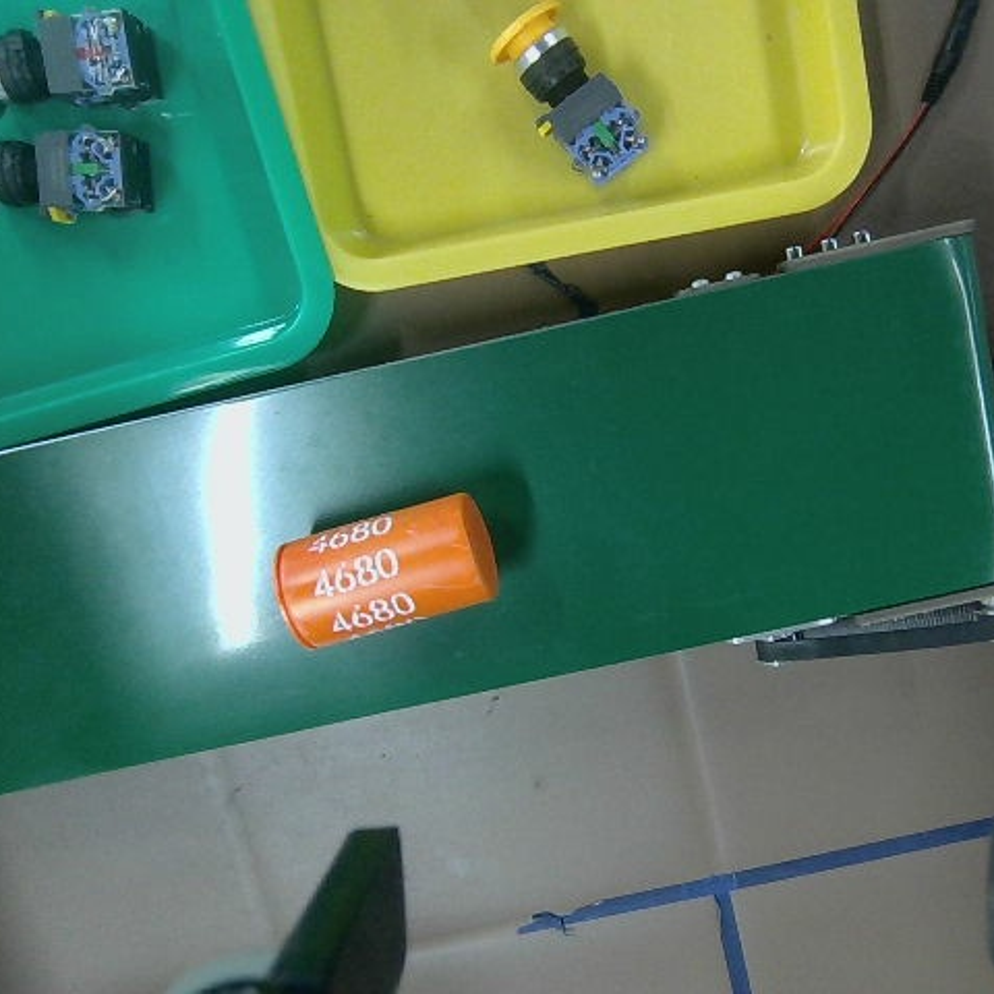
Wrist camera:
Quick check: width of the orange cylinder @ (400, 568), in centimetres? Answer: 4.7cm
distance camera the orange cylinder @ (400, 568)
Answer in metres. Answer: 0.388m
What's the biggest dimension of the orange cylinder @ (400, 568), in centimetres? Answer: 8.8cm
